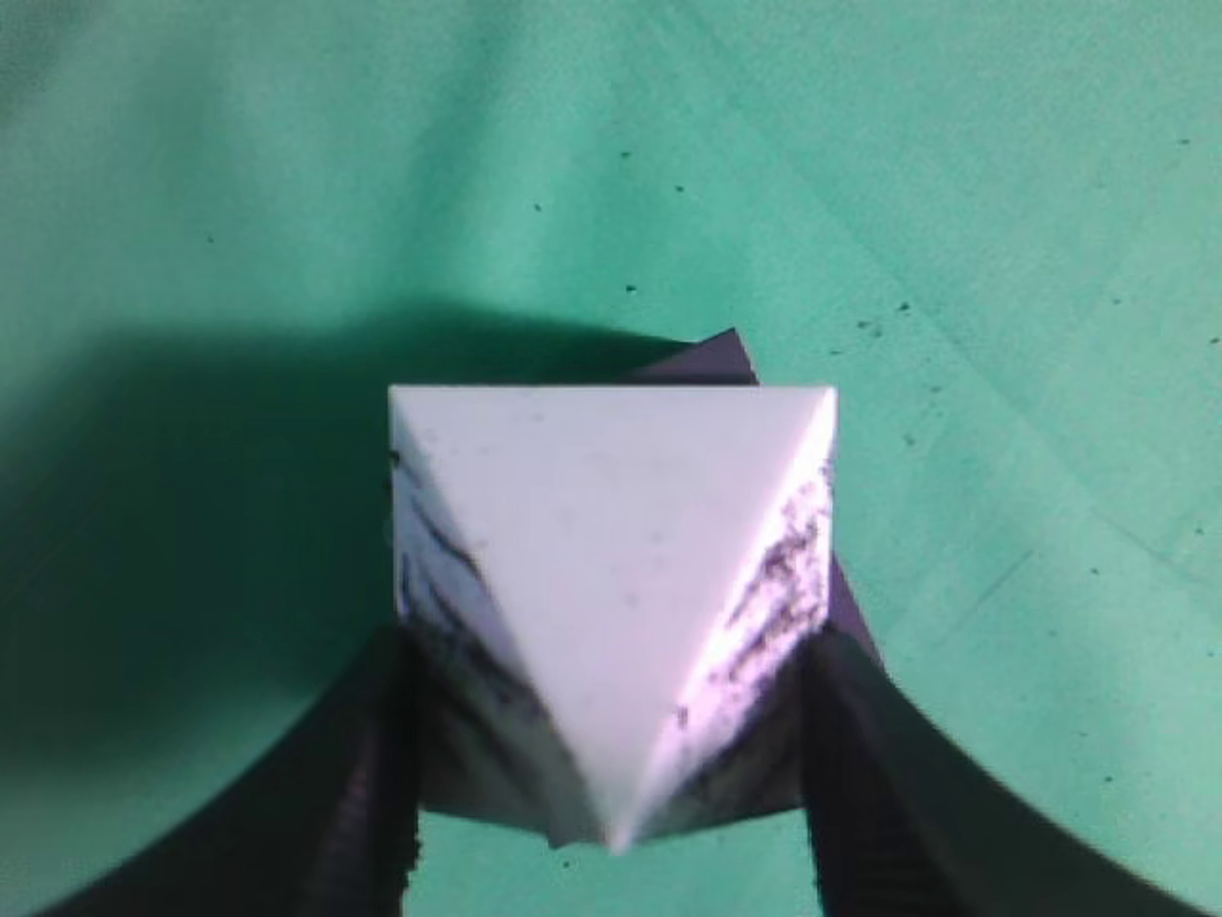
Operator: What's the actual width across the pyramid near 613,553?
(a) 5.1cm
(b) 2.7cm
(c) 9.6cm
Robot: a
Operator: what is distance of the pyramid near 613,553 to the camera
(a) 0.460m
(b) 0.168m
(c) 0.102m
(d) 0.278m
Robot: c
